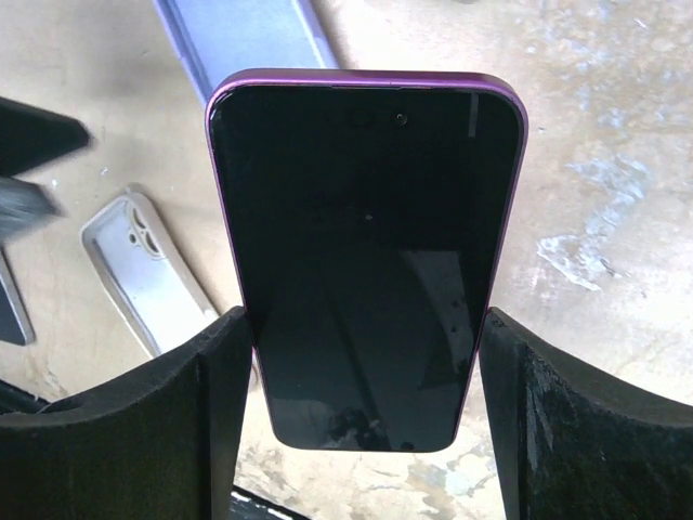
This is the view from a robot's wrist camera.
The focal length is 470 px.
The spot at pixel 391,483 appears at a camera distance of 30.1 centimeters.
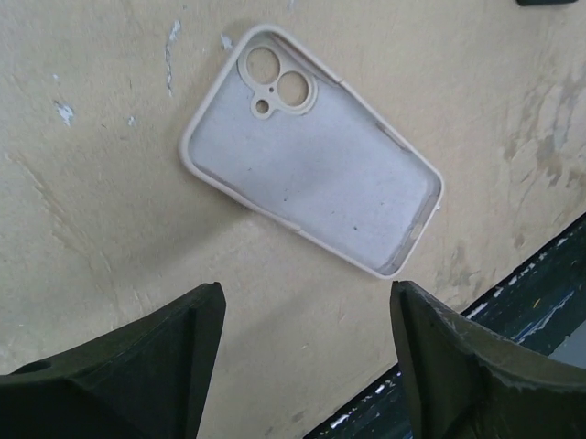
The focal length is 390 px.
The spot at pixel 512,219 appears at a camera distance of 29.8 centimeters.
